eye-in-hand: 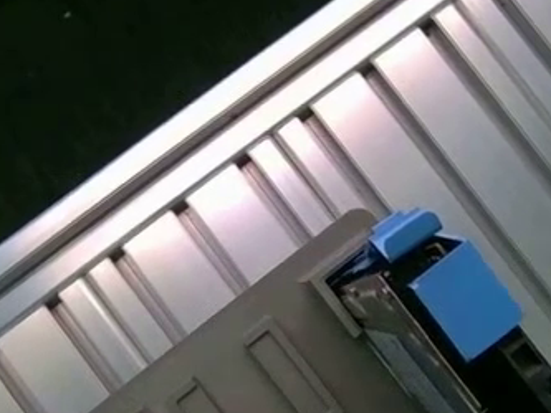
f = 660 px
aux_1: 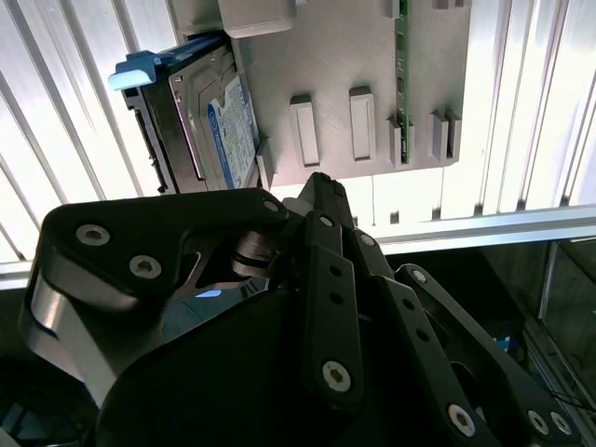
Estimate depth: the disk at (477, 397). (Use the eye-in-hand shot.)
Approx. 17.0 centimeters
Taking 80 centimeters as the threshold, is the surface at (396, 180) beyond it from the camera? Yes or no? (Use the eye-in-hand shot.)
No
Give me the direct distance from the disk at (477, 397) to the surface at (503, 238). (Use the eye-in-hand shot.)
Approx. 17.3 centimeters
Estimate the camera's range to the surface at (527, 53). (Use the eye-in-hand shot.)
Approx. 34.2 centimeters
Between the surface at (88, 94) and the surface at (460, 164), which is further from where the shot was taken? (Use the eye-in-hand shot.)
The surface at (88, 94)
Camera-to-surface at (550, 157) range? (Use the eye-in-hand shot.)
Approx. 33.4 centimeters
